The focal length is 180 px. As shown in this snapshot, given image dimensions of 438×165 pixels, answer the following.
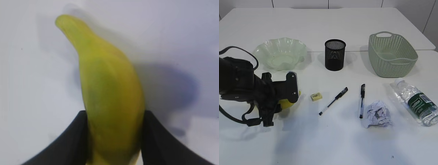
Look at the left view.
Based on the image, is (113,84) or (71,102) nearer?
(113,84)

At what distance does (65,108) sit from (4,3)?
4.06 inches

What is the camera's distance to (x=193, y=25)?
0.301 feet

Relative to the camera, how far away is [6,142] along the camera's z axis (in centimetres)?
21.6

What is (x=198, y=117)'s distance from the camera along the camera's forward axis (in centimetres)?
10.5

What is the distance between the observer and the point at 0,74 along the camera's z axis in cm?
18.4

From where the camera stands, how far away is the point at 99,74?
0.093 meters

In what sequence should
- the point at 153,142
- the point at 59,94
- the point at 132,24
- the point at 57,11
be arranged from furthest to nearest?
the point at 59,94
the point at 57,11
the point at 132,24
the point at 153,142

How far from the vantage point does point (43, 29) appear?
0.460 feet

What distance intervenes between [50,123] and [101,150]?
3.52 inches

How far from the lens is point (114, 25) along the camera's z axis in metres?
0.112

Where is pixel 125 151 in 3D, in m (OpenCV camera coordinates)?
(0.008, 0.036, 0.095)

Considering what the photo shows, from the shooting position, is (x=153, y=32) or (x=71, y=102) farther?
(x=71, y=102)

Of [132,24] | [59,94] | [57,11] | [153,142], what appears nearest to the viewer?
[153,142]

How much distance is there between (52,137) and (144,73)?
11.3 cm

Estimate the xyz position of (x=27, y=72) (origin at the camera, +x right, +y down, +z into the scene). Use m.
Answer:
(-0.075, -0.009, 0.164)

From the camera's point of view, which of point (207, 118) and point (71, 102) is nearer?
point (207, 118)

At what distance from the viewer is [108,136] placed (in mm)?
92

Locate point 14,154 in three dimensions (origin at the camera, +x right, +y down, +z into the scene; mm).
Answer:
(-111, 84, 216)

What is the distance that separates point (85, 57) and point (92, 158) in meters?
0.055

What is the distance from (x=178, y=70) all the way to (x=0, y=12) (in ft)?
0.515

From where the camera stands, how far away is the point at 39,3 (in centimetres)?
13.5

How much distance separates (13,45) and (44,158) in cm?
12.7
